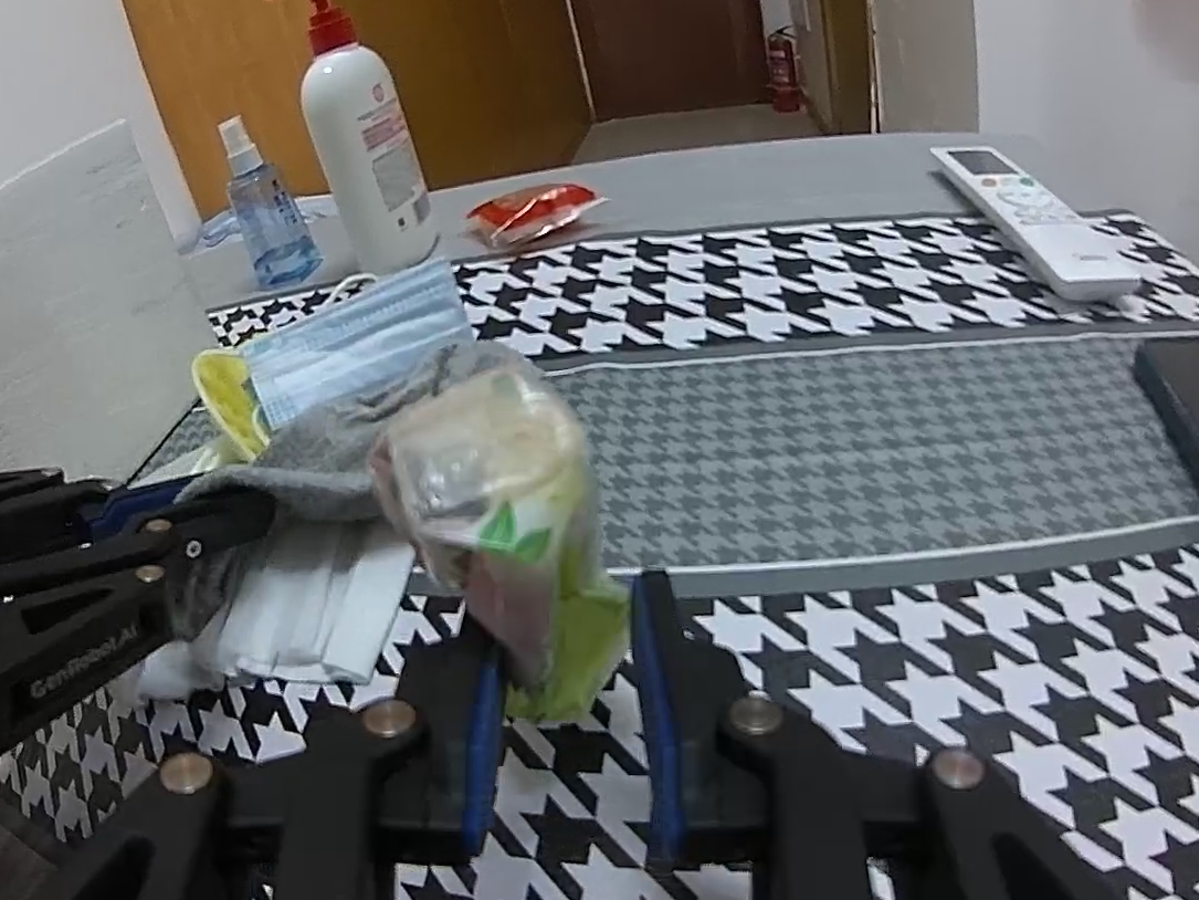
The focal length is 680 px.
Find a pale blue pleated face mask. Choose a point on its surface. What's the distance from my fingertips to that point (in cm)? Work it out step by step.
Where the fingertips would meet: at (574, 599), depth ≈ 12.9 cm
Pale blue pleated face mask: at (368, 342), depth ≈ 25.8 cm
Forward = object depth − fingertip depth = 25.8 − 12.9 = 12.9 cm
Right of the fingertips ≈ -8.0 cm
Down from the fingertips ≈ -6.4 cm
Total distance = √(forward² + right² + down²) = √(12.9² + (-8.0)² + (-6.4)²) = 16.5 cm
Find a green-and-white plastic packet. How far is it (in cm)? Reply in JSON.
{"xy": [485, 477], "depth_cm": 8.2}
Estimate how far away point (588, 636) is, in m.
0.10
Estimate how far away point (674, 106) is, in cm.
354.6
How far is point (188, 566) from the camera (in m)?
0.17
